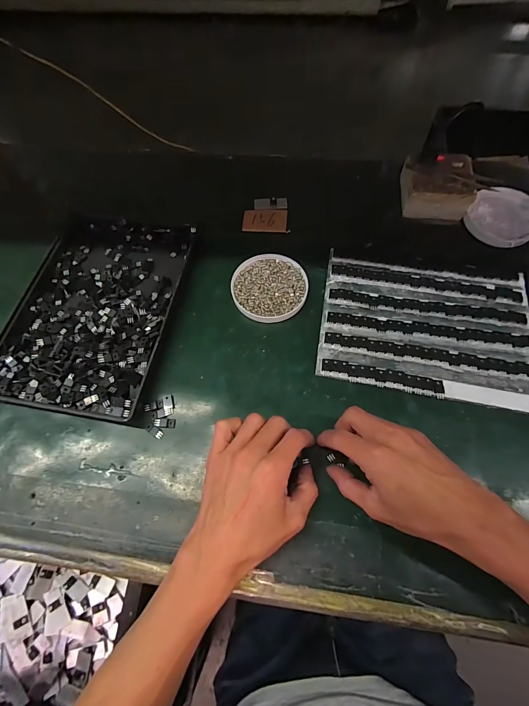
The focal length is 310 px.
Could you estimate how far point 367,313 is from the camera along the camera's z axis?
0.390 metres

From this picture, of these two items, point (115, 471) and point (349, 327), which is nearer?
point (115, 471)

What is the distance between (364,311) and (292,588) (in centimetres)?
30.3

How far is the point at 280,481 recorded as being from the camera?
262 mm

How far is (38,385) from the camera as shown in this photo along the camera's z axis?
1.175 feet

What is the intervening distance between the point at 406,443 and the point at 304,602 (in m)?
0.172

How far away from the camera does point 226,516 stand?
254 mm

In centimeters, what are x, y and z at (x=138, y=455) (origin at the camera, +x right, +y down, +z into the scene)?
(-13.7, 11.1, 34.0)

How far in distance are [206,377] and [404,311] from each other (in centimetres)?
25.5

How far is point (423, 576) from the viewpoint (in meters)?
0.283

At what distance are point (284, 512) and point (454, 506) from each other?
131mm

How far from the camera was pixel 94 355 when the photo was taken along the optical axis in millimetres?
366

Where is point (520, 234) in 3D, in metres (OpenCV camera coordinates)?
(0.355, -0.164, 0.436)

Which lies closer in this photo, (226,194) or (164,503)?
(164,503)

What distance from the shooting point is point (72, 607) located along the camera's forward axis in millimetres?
445

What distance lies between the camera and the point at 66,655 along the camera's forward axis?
0.440 metres

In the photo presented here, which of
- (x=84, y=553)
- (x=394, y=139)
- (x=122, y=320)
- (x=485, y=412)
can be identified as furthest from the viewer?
(x=394, y=139)

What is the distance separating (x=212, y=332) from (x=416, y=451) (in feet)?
0.848

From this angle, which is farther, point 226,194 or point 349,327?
point 226,194

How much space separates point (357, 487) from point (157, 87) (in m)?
0.787

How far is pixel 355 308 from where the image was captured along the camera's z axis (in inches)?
15.56

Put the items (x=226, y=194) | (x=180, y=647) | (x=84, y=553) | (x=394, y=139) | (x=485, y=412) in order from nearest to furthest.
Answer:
(x=180, y=647)
(x=84, y=553)
(x=485, y=412)
(x=226, y=194)
(x=394, y=139)

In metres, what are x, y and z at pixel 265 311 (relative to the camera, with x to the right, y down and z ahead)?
(0.001, -0.052, 0.398)
